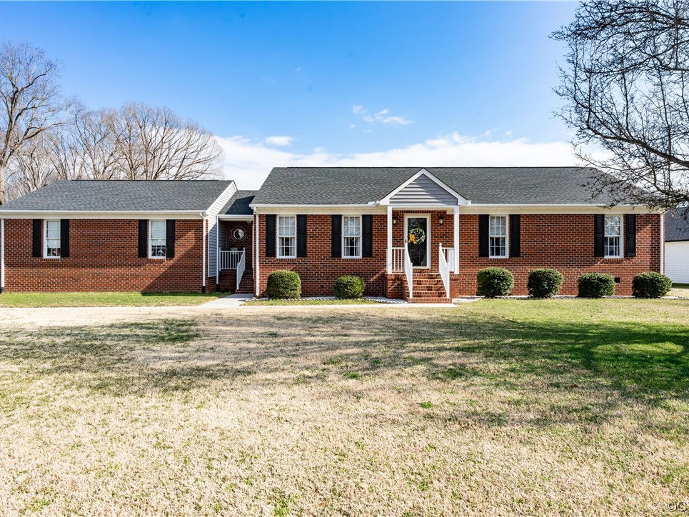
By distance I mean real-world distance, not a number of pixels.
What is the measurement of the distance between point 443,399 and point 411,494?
5.78 ft

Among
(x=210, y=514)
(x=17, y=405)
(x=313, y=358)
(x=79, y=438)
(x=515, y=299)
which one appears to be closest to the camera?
(x=210, y=514)

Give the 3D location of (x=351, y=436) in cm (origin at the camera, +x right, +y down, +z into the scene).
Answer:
(6, 150, 338)

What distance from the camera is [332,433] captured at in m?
3.44

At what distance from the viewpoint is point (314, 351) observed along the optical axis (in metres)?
6.38

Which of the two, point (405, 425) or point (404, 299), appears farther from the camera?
point (404, 299)

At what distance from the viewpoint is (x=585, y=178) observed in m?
17.5

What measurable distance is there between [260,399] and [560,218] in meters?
15.0

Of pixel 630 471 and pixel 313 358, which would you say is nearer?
pixel 630 471

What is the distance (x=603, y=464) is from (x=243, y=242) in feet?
55.8

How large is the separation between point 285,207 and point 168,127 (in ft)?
112

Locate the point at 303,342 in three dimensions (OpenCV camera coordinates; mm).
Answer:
(-712, 1471, 7044)

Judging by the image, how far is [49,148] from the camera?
129 ft

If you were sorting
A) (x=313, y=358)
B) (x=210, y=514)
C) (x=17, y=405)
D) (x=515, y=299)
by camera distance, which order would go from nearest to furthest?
(x=210, y=514), (x=17, y=405), (x=313, y=358), (x=515, y=299)

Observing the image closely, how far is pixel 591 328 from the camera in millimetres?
8121

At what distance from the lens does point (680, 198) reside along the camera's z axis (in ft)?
22.7

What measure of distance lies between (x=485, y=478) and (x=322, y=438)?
4.29 feet

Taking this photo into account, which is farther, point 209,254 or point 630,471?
point 209,254

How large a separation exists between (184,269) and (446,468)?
50.2 feet

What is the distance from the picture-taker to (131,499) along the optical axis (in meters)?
2.56

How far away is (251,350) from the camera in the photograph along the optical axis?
644cm

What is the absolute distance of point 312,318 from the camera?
9885 millimetres

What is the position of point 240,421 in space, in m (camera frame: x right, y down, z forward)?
(-0.95, 1.50, 3.71)
